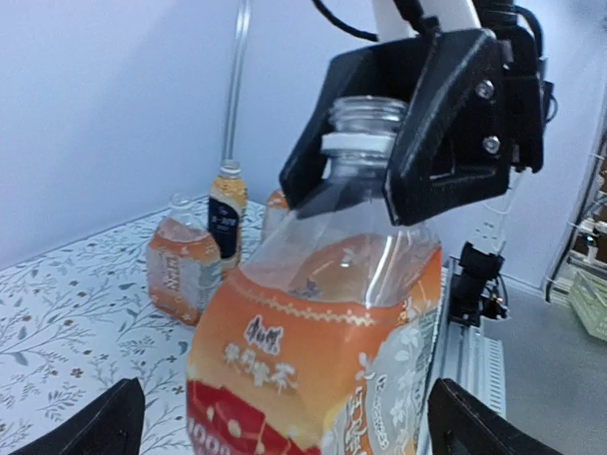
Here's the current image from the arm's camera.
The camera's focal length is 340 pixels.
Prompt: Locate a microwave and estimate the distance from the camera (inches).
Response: no microwave visible

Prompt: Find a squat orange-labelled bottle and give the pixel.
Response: (181, 264)

